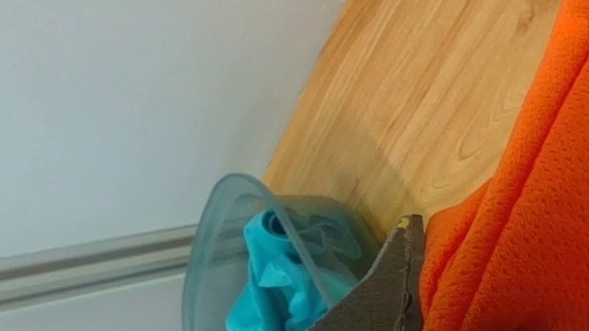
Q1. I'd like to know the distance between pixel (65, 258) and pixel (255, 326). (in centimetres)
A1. Approx. 20.6 centimetres.

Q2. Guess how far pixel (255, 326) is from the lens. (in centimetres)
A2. Approx. 46.6 centimetres.

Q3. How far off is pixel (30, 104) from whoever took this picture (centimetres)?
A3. Approx. 45.7 centimetres.

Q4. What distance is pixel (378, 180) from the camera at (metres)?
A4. Approx. 0.461 metres.

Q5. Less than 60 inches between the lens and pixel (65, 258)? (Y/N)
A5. Y.

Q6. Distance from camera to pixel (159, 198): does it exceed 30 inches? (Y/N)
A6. N.

